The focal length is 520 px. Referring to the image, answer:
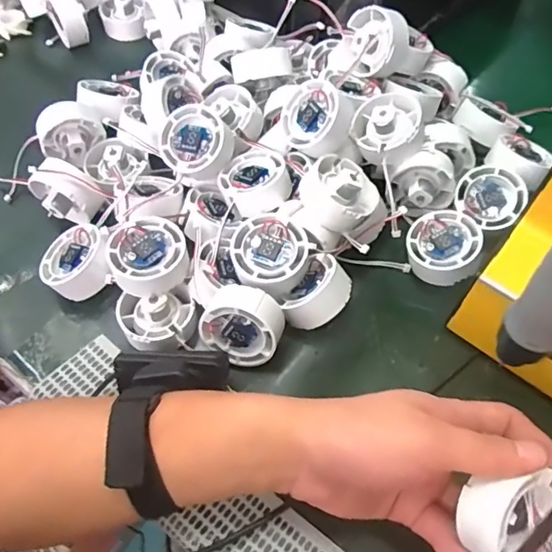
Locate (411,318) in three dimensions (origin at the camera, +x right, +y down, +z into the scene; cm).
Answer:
(10.3, 3.2, 39.2)

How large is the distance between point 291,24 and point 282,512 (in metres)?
0.468

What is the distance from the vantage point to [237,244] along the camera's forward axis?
0.363 m

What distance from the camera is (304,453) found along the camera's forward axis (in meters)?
0.255

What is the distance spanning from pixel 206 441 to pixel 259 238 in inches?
5.98

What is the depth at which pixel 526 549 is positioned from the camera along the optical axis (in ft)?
0.618

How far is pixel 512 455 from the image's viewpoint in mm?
238

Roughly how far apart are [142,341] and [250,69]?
0.845ft

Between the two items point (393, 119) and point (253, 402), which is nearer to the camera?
point (253, 402)

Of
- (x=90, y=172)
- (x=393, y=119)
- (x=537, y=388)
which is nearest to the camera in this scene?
(x=537, y=388)

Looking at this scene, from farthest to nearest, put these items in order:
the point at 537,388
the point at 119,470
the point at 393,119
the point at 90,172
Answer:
the point at 90,172 → the point at 393,119 → the point at 537,388 → the point at 119,470

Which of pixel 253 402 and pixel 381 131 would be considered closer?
pixel 253 402

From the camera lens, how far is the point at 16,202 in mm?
455

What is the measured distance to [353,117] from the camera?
0.412 m

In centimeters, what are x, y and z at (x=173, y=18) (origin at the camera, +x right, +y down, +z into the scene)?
(-10.2, -25.6, 51.1)

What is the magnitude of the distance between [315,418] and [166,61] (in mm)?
381

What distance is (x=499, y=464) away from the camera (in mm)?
235

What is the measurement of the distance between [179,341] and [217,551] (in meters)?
0.138

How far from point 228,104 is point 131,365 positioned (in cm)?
22.8

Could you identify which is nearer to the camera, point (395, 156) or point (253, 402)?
point (253, 402)

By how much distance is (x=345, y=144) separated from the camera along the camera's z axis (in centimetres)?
41.3

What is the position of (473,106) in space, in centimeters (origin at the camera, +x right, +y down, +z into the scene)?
(18.0, -15.5, 47.0)

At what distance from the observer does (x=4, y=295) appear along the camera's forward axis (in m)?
0.395
